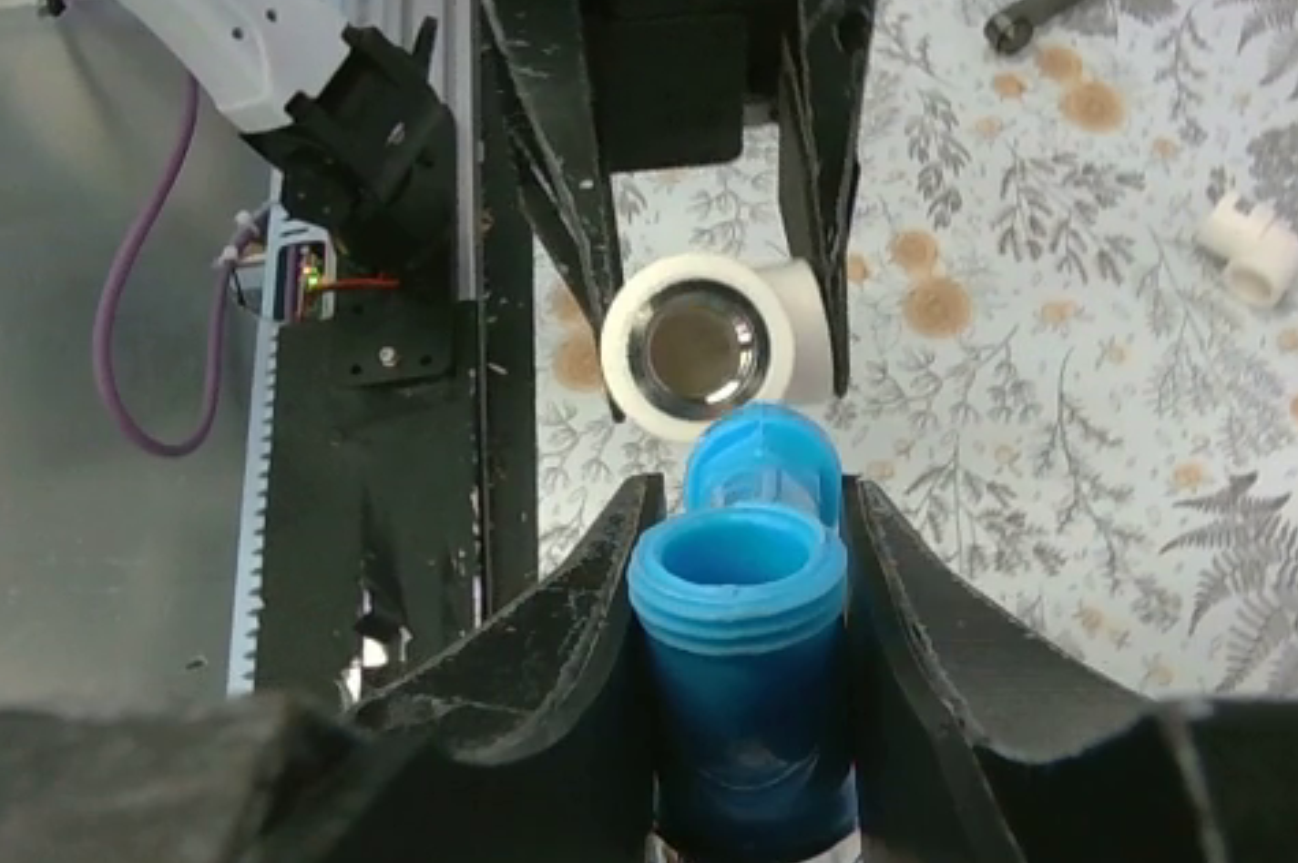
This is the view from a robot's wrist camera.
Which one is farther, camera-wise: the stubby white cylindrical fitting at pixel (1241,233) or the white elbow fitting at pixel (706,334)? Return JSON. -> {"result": "stubby white cylindrical fitting"}
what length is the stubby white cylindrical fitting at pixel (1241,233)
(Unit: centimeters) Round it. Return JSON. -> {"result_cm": 6}
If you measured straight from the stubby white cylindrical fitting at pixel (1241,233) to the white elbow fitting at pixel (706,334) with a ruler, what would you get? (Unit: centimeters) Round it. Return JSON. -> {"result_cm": 47}
